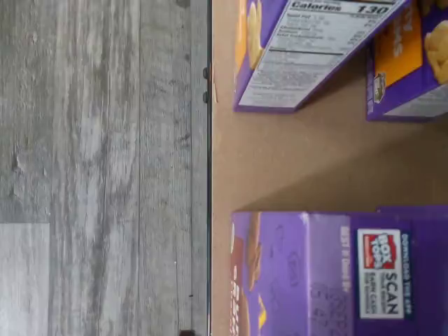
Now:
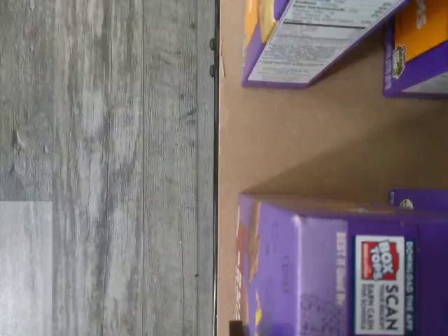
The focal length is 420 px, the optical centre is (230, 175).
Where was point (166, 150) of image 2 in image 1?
[161, 173]
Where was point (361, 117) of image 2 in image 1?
[346, 139]
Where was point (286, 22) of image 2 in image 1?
[272, 49]
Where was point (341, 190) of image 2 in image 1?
[330, 209]
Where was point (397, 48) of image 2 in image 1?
[377, 75]
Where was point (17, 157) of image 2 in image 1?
[16, 180]
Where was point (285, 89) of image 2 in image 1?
[274, 113]
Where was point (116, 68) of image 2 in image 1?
[114, 96]
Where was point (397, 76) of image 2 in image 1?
[379, 101]
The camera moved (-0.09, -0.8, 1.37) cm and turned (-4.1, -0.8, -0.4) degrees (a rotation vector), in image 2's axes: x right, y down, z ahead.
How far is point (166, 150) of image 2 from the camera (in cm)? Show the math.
In image 1: (161, 173)
Lens distortion: small
Without the rotation = (161, 173) rotated by (4.1, 0.8, 0.4) degrees = (167, 142)
Disparity in y = 142 - 150 = -8 px, too small to triangulate
Depth ≈ 37.1 cm
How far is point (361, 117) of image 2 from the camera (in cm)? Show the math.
In image 1: (346, 139)
Lens distortion: small
Without the rotation = (346, 139) rotated by (4.1, 0.8, 0.4) degrees = (354, 109)
Disparity in y = 109 - 117 = -8 px, too small to triangulate
Depth ≈ 31.4 cm
